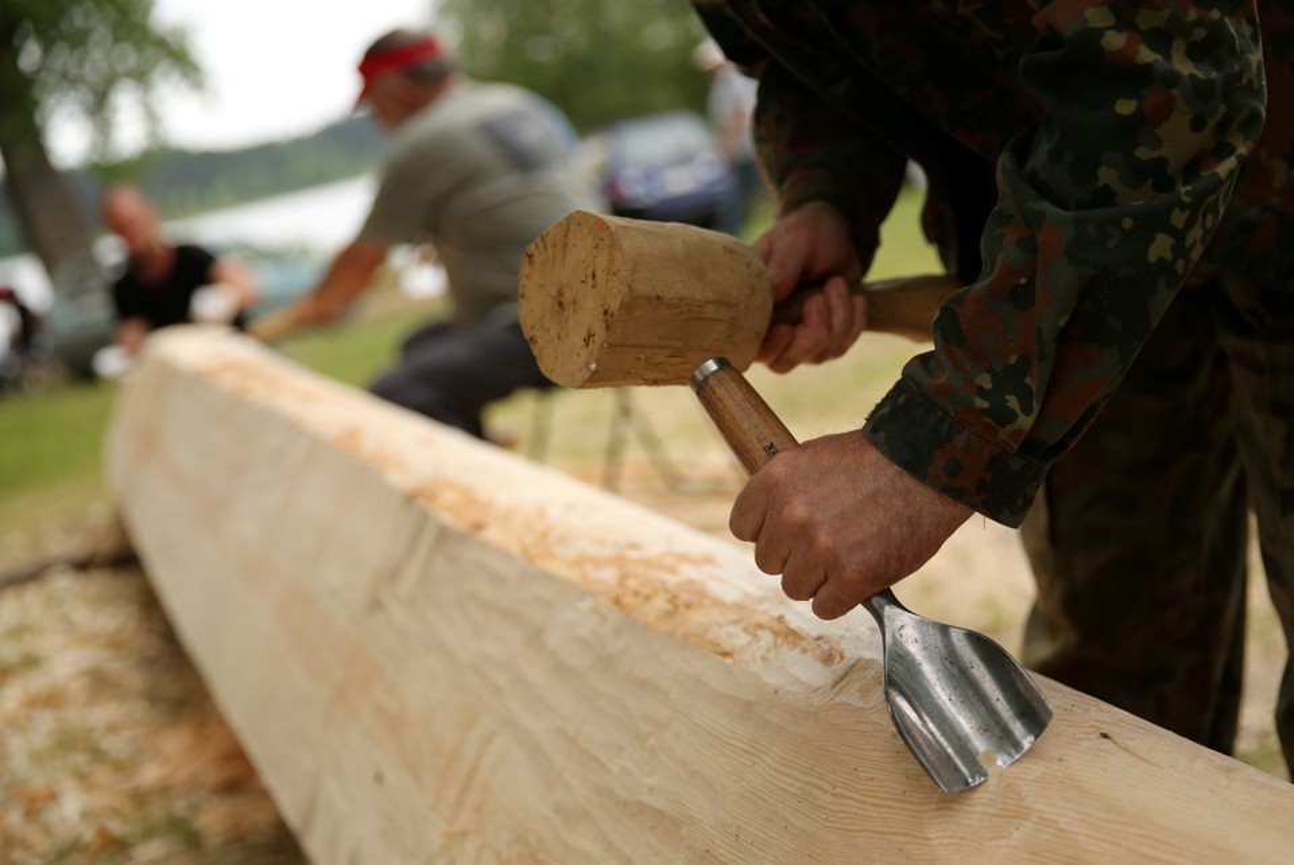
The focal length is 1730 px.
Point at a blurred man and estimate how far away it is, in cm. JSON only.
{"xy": [468, 220], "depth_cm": 405.3}
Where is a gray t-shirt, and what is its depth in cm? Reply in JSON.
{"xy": [479, 187], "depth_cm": 402.2}
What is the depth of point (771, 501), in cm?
187.4
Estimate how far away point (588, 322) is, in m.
1.98
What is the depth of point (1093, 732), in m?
1.87
